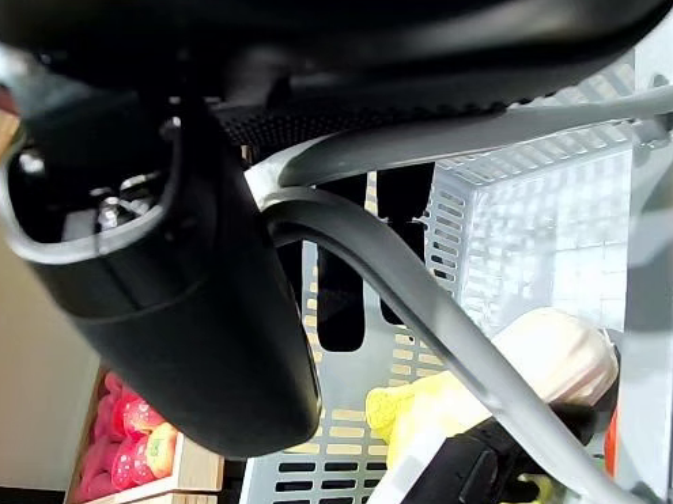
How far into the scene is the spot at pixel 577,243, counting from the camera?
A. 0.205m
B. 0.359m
B
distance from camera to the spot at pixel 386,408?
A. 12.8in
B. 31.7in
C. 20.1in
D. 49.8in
A
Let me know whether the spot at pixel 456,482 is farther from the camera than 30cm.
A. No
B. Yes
A
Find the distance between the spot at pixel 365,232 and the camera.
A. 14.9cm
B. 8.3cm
B
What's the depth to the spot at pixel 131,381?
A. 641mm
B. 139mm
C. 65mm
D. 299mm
C
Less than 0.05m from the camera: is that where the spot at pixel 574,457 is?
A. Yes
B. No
B
